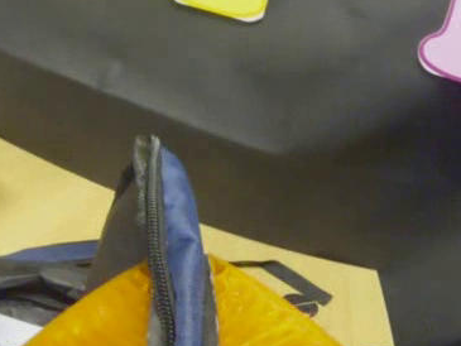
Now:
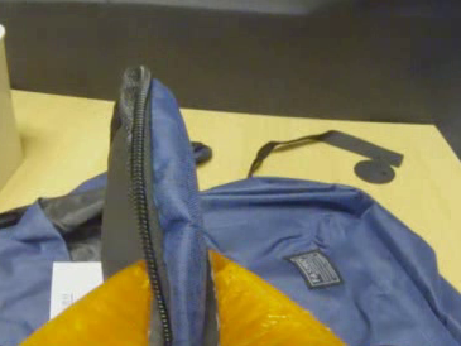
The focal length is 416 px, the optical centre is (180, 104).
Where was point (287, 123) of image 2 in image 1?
[235, 242]
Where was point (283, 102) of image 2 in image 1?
[237, 226]
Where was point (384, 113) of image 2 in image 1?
[332, 253]
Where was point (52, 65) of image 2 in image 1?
[32, 128]
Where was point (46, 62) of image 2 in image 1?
[27, 123]
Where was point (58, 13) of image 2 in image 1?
[52, 82]
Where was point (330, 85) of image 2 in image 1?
[281, 220]
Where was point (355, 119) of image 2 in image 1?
[303, 253]
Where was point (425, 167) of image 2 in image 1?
[348, 310]
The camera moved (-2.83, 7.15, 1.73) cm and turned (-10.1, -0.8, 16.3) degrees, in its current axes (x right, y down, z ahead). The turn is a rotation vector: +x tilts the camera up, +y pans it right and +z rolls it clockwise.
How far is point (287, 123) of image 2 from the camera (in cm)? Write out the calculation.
Match in image 1: (235, 242)
Lens distortion: too large to triangulate
Estimated depth: about 61.1 cm
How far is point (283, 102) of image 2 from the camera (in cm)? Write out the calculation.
Match in image 1: (237, 226)
Lens distortion: too large to triangulate
Estimated depth: about 61.1 cm
